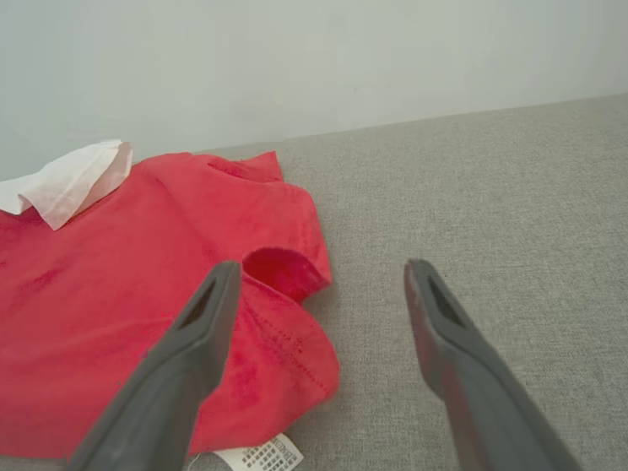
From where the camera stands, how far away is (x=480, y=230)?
0.771 ft

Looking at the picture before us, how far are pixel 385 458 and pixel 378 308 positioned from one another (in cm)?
7.0

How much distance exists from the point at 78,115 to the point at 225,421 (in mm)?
631

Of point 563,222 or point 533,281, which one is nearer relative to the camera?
point 533,281

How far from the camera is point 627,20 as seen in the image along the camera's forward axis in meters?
0.441

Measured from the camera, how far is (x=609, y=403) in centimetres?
15.2

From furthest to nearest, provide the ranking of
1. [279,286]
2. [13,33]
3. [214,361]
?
1. [13,33]
2. [279,286]
3. [214,361]

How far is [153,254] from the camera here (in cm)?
27.9

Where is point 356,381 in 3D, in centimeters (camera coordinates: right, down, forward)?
(1.9, 6.4, 18.2)

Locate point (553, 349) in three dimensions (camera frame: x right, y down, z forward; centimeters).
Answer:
(10.2, 4.9, 17.2)

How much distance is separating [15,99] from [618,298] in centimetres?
78.8

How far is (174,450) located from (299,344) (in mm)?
82

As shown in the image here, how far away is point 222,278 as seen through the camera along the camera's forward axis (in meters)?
0.099

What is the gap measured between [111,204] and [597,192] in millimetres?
351

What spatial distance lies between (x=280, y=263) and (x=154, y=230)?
153 millimetres

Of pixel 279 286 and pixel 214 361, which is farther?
pixel 279 286

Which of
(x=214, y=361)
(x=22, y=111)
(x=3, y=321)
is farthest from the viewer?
(x=22, y=111)

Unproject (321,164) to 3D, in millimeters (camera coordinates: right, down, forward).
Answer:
(7, -60, 347)

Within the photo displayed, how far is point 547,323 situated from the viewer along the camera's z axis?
0.181m

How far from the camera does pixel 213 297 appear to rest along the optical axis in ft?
0.307

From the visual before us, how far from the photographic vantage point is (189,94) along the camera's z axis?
58.9 centimetres

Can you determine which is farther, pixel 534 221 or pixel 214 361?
pixel 534 221

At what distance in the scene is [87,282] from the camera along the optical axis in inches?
10.79
